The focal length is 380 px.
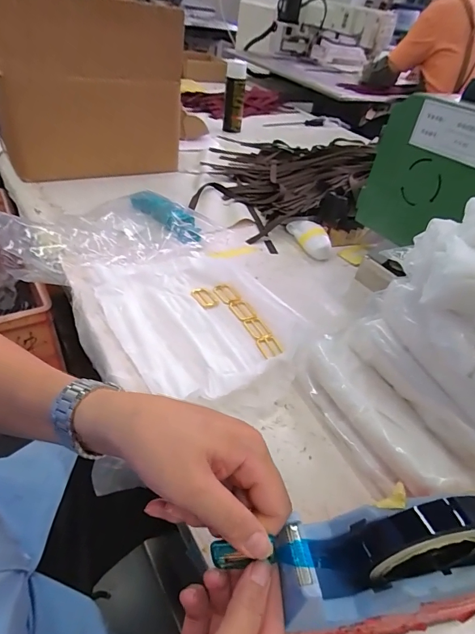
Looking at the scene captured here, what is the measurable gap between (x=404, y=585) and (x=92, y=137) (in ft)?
3.404

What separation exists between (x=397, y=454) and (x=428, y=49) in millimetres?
1875

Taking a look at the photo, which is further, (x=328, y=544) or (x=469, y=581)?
(x=328, y=544)

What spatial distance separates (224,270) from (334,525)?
1.438ft

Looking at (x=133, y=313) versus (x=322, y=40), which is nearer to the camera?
(x=133, y=313)

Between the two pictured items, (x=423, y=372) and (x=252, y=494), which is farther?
(x=423, y=372)

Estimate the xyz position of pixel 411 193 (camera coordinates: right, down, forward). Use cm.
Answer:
(19.8, -13.7, 45.3)

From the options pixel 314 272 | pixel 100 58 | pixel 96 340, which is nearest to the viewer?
pixel 96 340

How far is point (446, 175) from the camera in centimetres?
41.4

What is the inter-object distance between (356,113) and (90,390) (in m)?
1.986

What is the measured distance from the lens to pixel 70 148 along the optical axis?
0.971m

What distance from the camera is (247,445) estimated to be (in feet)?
0.802

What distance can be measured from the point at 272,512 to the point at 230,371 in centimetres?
25.4

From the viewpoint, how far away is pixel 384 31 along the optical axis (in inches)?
80.51

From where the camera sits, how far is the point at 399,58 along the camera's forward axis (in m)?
1.787

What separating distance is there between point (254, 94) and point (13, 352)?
1.766 metres

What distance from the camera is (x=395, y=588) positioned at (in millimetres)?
247

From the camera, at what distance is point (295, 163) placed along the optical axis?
3.611 ft

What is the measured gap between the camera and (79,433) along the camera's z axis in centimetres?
26.5

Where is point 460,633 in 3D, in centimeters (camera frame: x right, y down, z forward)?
(18.4, 26.0, 28.8)

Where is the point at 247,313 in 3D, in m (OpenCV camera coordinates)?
(0.015, -0.002, 0.596)

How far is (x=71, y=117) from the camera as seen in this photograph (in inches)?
36.66

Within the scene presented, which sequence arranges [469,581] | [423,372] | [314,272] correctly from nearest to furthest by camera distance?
[469,581]
[423,372]
[314,272]
